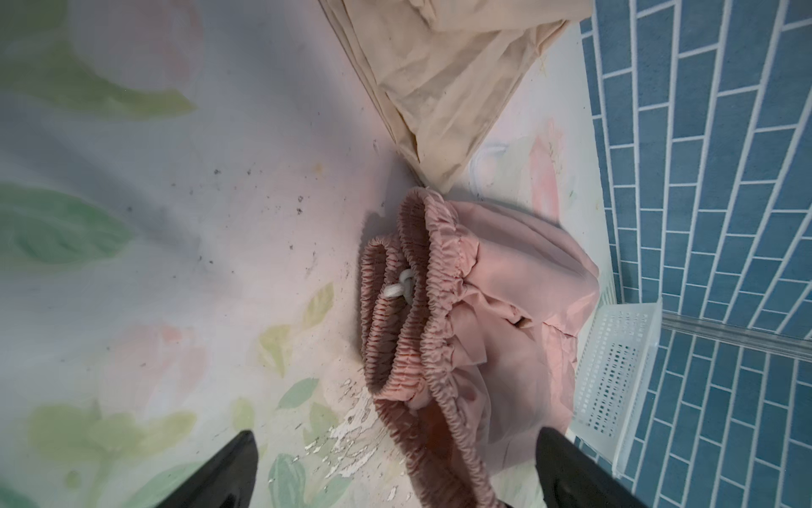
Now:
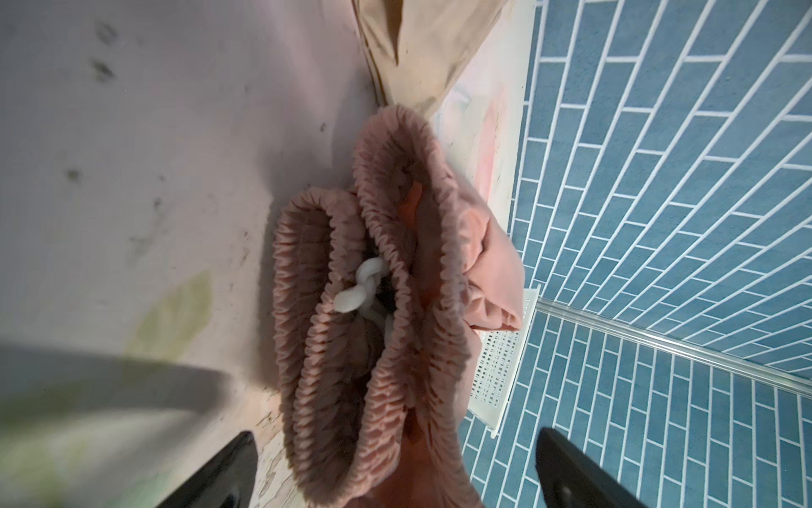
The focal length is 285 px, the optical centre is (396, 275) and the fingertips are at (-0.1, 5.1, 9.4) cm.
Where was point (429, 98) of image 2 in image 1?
[454, 166]
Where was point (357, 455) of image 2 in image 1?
[392, 372]
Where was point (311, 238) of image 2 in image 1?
[380, 261]
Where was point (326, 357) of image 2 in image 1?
[384, 324]
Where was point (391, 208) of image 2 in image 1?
[419, 238]
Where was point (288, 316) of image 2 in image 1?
[368, 302]
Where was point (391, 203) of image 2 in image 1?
[419, 236]
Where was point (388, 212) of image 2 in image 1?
[421, 242]
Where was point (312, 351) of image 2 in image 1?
[375, 318]
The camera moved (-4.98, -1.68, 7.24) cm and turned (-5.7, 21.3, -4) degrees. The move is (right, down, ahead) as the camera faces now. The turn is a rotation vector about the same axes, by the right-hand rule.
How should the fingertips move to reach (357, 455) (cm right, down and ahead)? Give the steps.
Match in image 1: (392, 372)
Lens distortion: small
Without the rotation = (392, 372) rotated by (5.7, -21.3, 4) degrees = (276, 343)
Shift in y = 343 - 455 = -112 px
Pixels from centre = 343 - 275 = 68 px
Depth = (focal length × move down - pixels from centre × move ahead) / shift = (285 × (-1.68) - 68 × 7.24) / (-112) = (-478.8 - 492.32) / (-112) = -971.12 / (-112) = 8.7 cm
Right of the camera ≈ -1.1 cm
Down from the camera ≈ 5.1 cm
Offset = (right, down, depth) - fingertips = (-1.1, 5.1, 8.7) - (-0.1, 5.1, 9.4) = (-1.0, 0.0, -0.7) cm
Between the fingers? yes
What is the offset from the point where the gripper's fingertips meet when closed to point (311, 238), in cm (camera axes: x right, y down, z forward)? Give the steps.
Match in image 1: (380, 261)
Lens distortion: small
Without the rotation = (380, 261) rotated by (5.7, -21.3, 4) degrees = (267, 224)
Shift in x = 267 - 311 = -44 px
Pixels from centre = 267 - 396 = -129 px
Depth = (focal length × move right - pixels from centre × move ahead) / shift = (285 × (-4.98) - (-129) × 7.24) / (-44) = (-1419.3 - (-933.96)) / (-44) = -485.34 / (-44) = 11.0 cm
Right of the camera = (x - centre x) × depth / focal length = (311 - 396) × 11.0 / 285 = -3.3 cm
Down from the camera = (y - centre y) × depth / focal length = (238 - 275) × 11.0 / 285 = -1.4 cm
Offset = (right, down, depth) - fingertips = (-3.3, -1.4, 11.0) - (-0.1, 5.1, 9.4) = (-3.2, -6.5, 1.6) cm
Between the fingers? no
